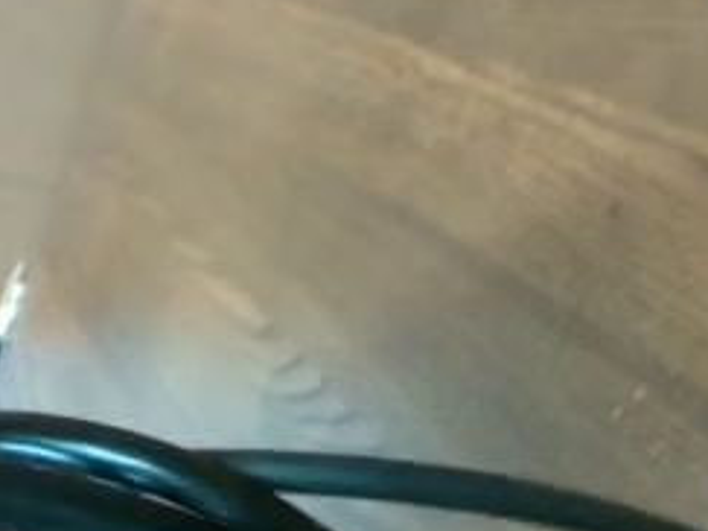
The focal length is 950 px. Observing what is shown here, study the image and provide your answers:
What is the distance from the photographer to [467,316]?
379mm

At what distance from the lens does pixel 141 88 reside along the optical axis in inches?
30.94

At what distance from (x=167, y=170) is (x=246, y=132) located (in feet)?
0.389

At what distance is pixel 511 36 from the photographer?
1.314 feet

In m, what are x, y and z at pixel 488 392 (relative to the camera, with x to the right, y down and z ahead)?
(0.052, 0.049, 0.358)

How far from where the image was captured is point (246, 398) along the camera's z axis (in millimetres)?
517

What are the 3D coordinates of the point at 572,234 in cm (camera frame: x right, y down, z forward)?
(8.0, -1.1, 34.0)

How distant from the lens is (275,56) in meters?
0.595

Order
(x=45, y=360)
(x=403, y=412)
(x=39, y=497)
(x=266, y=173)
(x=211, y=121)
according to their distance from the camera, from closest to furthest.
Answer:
(x=39, y=497) → (x=403, y=412) → (x=266, y=173) → (x=211, y=121) → (x=45, y=360)

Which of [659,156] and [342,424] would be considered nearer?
[659,156]

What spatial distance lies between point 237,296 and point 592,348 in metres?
0.280

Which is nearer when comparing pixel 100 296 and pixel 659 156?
pixel 659 156

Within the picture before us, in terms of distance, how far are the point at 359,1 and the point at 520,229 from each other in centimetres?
21.1

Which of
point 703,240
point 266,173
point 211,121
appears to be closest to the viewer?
point 703,240

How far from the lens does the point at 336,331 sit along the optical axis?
1.501 feet

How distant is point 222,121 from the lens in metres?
0.635

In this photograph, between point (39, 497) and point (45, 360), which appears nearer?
point (39, 497)

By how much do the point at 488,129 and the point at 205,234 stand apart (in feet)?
0.866

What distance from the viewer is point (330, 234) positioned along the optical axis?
1.590 ft

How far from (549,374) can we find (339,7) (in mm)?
287

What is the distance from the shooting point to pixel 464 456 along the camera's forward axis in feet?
1.180

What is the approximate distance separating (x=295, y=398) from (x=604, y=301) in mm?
200

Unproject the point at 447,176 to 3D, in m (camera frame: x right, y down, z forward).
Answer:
(0.042, -0.039, 0.415)
